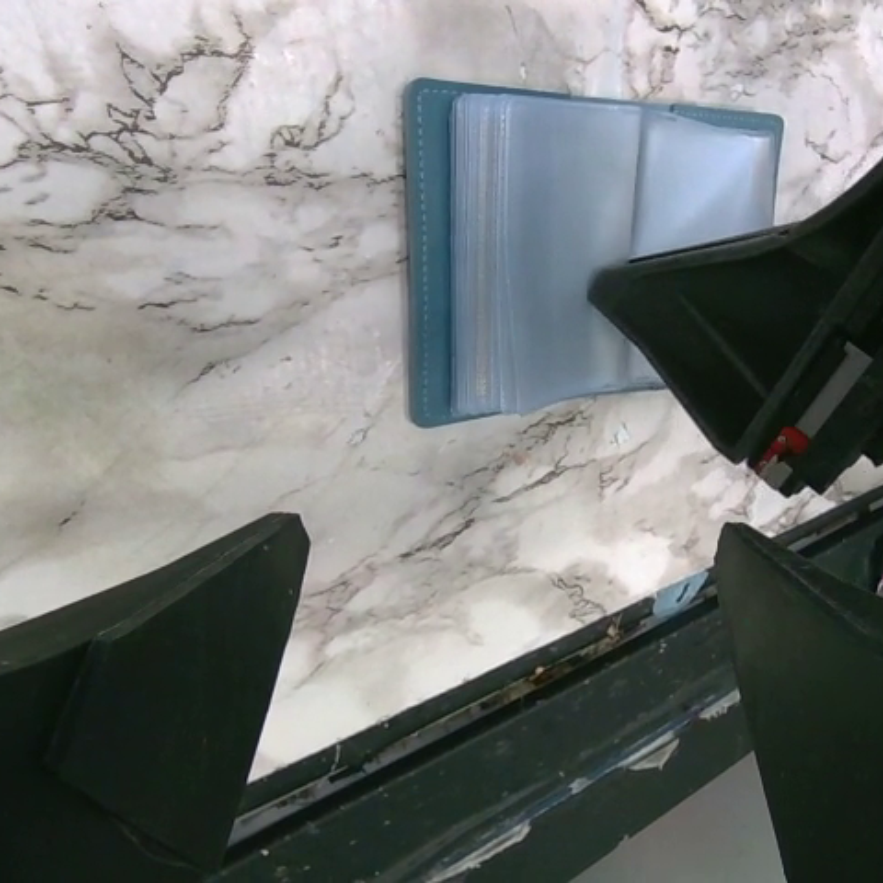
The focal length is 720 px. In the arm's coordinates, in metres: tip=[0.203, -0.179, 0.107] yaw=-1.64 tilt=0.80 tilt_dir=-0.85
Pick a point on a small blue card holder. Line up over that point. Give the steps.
Small blue card holder: at (427, 96)
Spot straight below the gripper: (330, 427)
Gap right in the picture ≈ 0.036 m
Gap up in the picture ≈ 0.094 m
Picture right, in the arm's axes = (cos(yaw), sin(yaw)) = (cos(-1.64), sin(-1.64)) = (-0.069, -0.998)
Picture up, in the arm's axes = (-sin(yaw), cos(yaw)) = (0.998, -0.069)
Move = gap right × picture right + gap up × picture up = 0.036 × (-0.069, -0.998) + 0.094 × (0.998, -0.069) = (0.091, -0.042) m
Goal = tip + move = (0.203, -0.179) + (0.091, -0.042) = (0.294, -0.221) m
Length of the move = √(0.091² + (-0.042)²) = 0.100 m
Already lined up (within 0.02 m)? 0.100 ≥ 0.02, so no
